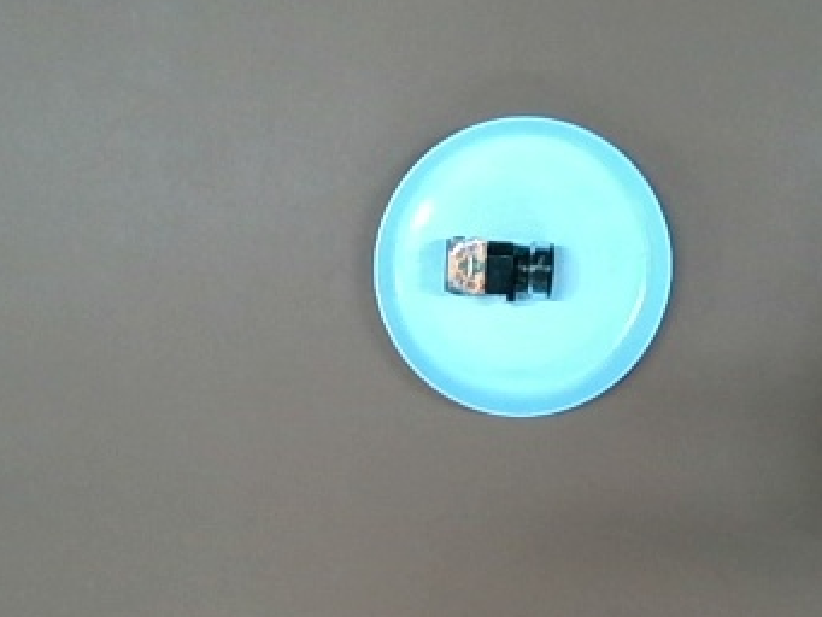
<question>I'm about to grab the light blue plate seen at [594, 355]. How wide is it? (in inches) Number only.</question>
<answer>7.4</answer>
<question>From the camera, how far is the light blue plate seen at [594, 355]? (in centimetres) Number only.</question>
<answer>60.3</answer>
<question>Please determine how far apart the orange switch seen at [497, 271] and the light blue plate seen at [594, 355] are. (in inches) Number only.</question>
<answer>3.4</answer>
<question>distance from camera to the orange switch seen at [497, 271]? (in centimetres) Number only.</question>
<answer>57.2</answer>
